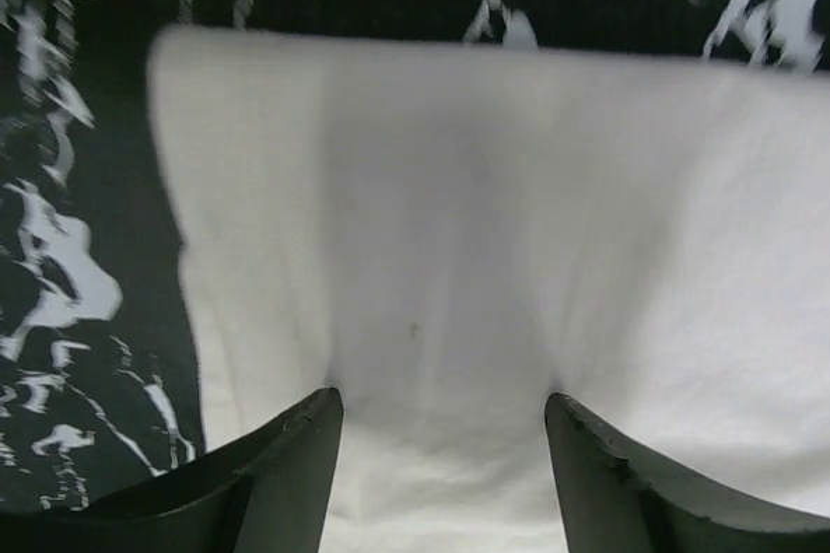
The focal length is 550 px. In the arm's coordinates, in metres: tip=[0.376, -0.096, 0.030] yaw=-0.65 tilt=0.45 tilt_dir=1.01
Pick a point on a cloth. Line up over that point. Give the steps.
Cloth: pixel (449, 234)
Spot straight below the gripper: (444, 394)
Gap right in the picture ≈ 0.001 m
Gap up in the picture ≈ 0.046 m
Picture right, in the arm's axes = (cos(yaw), sin(yaw)) = (cos(-0.65), sin(-0.65)) = (0.796, -0.605)
Picture up, in the arm's axes = (-sin(yaw), cos(yaw)) = (0.605, 0.796)
Move = gap right · picture right + gap up · picture up = 0.001 · (0.796, -0.605) + 0.046 · (0.605, 0.796) = (0.029, 0.036) m
New position = tip + move = (0.376, -0.096) + (0.029, 0.036) = (0.405, -0.060) m
Distance to move = √(0.029² + 0.036²) = 0.046 m
Lined up already (within 0.02 m)? 0.046 ≥ 0.02, so no
